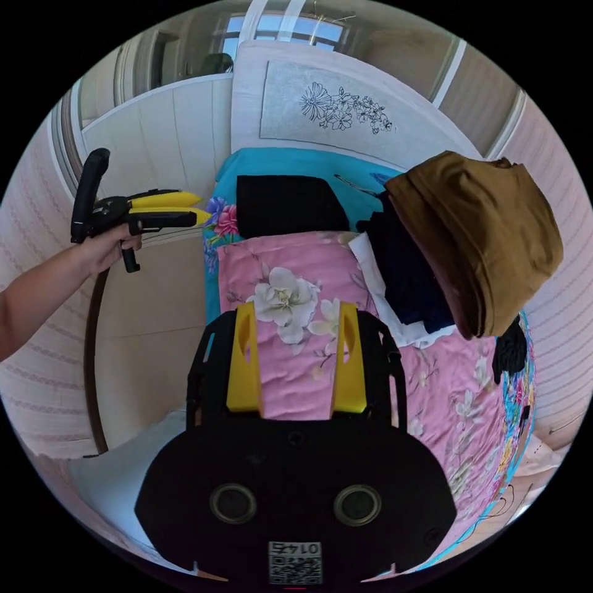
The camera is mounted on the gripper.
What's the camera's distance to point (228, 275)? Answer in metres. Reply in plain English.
Roughly 0.350 m from the viewpoint.
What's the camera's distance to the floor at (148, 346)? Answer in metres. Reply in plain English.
Roughly 0.839 m from the viewpoint.
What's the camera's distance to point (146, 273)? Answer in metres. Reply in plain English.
Roughly 0.983 m from the viewpoint.
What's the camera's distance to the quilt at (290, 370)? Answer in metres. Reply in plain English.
Roughly 0.290 m from the viewpoint.
